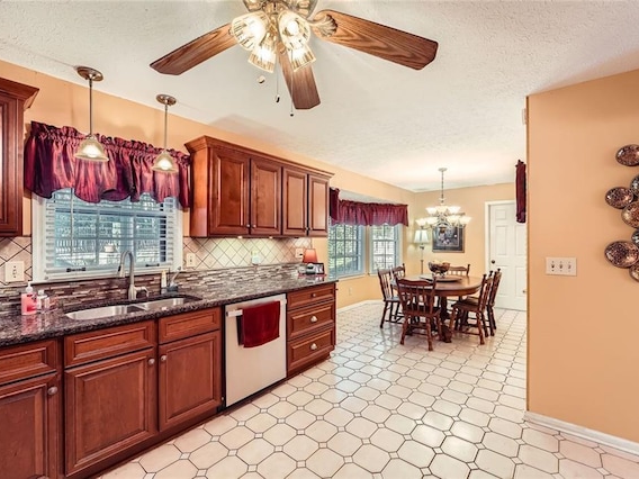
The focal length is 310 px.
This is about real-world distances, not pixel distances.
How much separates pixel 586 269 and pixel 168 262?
3209 mm

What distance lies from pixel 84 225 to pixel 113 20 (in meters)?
1.41

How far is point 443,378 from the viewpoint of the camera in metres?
2.82

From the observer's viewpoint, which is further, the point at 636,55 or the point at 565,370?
the point at 565,370

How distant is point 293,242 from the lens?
383cm

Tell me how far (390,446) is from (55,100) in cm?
319

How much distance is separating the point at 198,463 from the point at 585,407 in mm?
2522

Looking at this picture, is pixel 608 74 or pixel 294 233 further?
pixel 294 233

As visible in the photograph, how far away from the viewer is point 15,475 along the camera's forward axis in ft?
4.91

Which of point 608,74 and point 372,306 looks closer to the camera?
point 608,74

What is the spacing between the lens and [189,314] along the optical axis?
2.12 meters

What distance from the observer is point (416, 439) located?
6.55 feet

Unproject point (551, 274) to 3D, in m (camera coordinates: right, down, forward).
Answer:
(1.66, 0.25, 2.11)

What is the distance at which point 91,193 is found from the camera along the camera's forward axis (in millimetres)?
2245

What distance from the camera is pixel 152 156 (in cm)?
257

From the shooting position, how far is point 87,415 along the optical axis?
1.71 meters

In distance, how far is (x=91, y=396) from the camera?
1723 mm

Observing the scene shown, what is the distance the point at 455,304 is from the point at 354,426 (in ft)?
8.02

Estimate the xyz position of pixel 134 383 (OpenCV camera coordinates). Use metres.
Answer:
(-1.09, 0.86, 1.88)

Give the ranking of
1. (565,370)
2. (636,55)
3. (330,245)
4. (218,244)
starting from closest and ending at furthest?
(636,55)
(565,370)
(218,244)
(330,245)

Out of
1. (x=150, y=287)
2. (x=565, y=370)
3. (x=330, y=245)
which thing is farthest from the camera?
(x=330, y=245)

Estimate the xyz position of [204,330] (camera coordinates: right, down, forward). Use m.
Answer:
(-0.81, 0.64, 2.20)

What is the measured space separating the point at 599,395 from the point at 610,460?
36 cm
